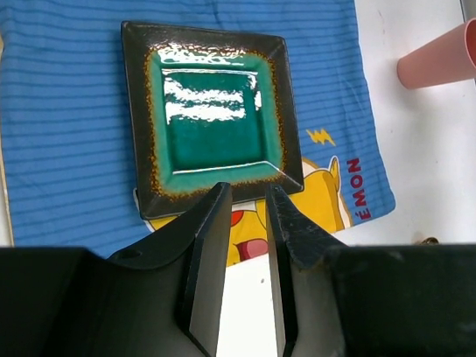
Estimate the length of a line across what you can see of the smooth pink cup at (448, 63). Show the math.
Physical span ≈ 7.3 cm
Edge pixels: (442, 35), (452, 82)
Apparent span = sqrt((452 - 442)^2 + (82 - 35)^2) = 48 px
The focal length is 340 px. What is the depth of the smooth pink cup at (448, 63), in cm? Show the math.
Distance from the camera = focal length * physical span / apparent span = 340 * 7.3 / 48 = 51.7 cm
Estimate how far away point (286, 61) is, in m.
0.452
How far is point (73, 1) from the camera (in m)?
0.344
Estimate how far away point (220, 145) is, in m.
0.406
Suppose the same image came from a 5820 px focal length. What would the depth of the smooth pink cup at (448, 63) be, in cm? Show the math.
Distance from the camera = focal length * physical span / apparent span = 5820 * 7.3 / 48 = 885.1 cm
